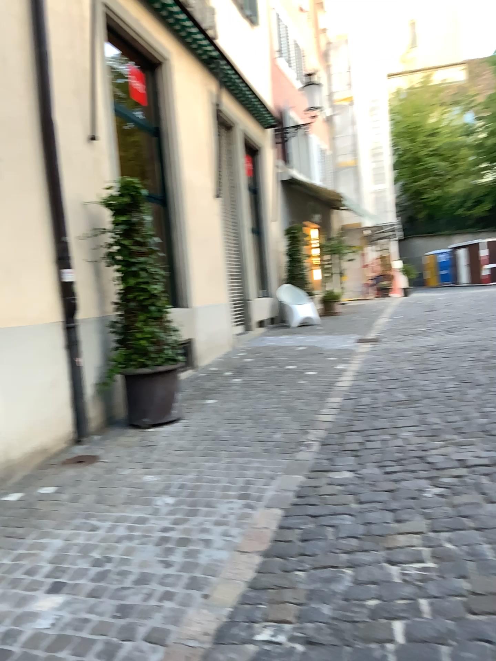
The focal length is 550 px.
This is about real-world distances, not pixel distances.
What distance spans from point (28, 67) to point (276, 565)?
12.6ft

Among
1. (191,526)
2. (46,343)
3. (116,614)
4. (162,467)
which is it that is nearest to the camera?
(116,614)

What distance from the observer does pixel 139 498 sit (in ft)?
10.9

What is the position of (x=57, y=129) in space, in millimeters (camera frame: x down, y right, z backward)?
(-1499, -1467, -4258)

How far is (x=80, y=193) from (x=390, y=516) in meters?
3.54

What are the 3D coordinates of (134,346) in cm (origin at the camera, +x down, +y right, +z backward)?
(20, -98, -482)

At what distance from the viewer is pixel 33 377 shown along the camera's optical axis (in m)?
3.94

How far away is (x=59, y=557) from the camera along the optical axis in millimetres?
2729

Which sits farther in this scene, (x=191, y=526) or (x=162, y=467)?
(x=162, y=467)

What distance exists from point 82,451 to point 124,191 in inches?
87.6

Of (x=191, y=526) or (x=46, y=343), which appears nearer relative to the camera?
(x=191, y=526)

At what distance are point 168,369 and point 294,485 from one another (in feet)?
5.97

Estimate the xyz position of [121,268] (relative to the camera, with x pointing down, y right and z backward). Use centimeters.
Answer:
(-48, -110, -483)

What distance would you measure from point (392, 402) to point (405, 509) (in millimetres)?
2013

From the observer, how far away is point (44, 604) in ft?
7.73

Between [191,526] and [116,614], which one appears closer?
[116,614]

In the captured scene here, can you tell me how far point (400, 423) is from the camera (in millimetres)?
4223

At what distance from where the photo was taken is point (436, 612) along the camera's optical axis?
6.58 ft

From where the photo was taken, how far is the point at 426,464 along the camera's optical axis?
337cm

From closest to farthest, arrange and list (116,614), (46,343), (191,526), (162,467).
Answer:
(116,614)
(191,526)
(162,467)
(46,343)

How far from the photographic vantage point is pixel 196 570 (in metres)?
2.50

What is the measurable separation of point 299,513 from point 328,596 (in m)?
0.77

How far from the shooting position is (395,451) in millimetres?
3664
